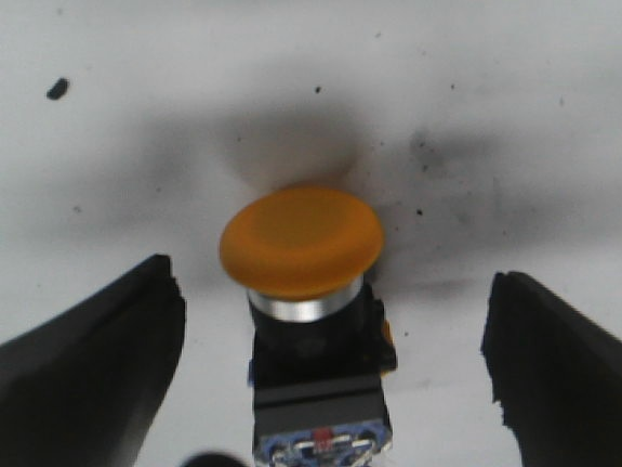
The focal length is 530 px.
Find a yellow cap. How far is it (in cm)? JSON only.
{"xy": [299, 244], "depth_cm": 11.8}
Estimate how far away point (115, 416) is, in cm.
8.7
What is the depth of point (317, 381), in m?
0.13
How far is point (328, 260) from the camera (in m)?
0.12
